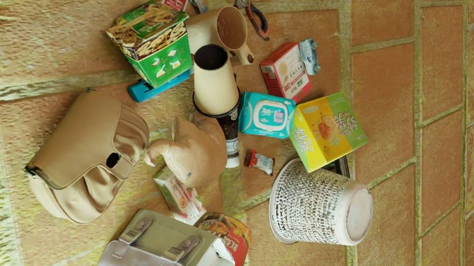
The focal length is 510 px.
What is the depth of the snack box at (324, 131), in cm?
127.7
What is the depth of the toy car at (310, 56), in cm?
120.4
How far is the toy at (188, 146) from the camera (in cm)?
92.9
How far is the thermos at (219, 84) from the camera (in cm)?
92.7
